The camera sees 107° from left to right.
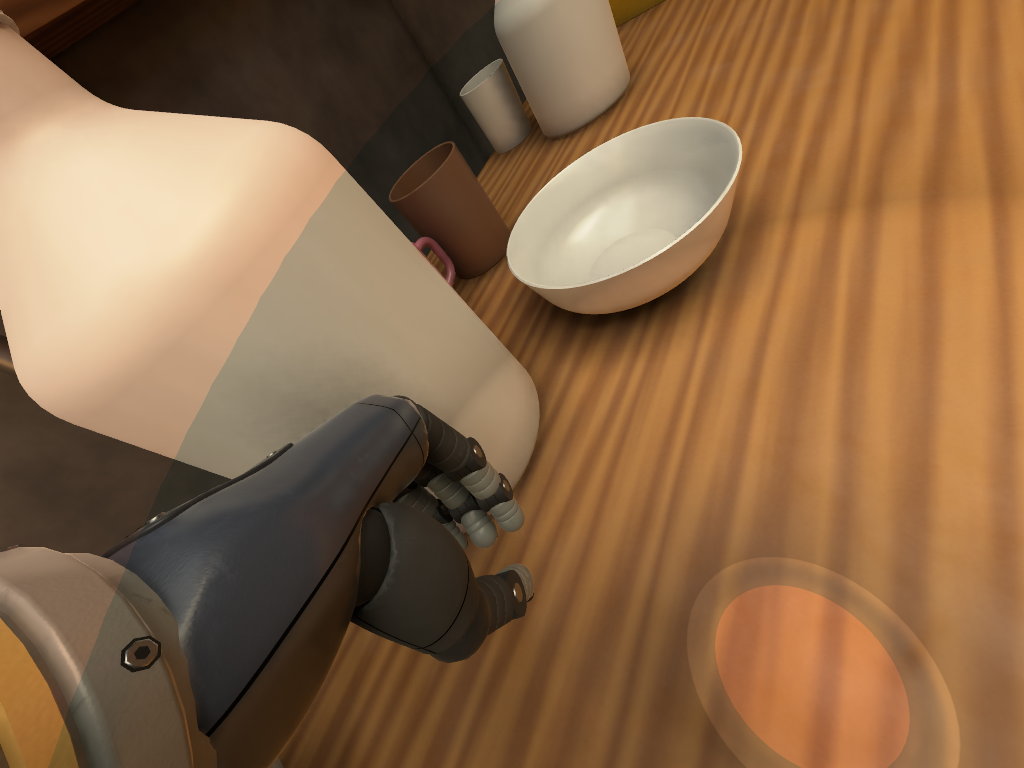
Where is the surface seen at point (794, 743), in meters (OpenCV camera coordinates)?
(0.117, 0.148, 0.157)

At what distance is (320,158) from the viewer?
18.3 centimetres

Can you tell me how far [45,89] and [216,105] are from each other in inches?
49.10

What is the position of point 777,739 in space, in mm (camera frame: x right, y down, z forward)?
(112, 150, 160)

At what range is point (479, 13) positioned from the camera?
1316 millimetres

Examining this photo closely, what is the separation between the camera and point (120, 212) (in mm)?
138

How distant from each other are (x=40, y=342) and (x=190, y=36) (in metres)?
1.38

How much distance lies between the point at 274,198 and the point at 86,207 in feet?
0.20

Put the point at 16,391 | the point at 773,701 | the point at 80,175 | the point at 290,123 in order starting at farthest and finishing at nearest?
the point at 290,123, the point at 16,391, the point at 773,701, the point at 80,175

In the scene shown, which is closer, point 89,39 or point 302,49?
point 89,39

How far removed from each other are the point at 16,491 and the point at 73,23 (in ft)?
3.18

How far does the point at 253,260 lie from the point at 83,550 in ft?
4.08

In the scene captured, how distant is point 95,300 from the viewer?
0.13 meters

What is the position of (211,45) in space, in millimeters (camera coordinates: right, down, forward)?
(-797, -898, 1008)

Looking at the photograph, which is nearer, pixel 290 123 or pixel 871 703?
pixel 871 703

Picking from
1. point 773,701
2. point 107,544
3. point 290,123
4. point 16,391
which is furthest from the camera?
point 290,123

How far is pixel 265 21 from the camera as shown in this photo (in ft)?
3.60

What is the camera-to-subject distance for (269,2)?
3.613 ft

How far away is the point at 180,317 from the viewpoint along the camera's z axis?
14.0 centimetres

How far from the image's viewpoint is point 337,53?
1255 millimetres

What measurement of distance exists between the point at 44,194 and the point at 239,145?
6.8cm

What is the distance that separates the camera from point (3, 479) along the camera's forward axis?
794mm
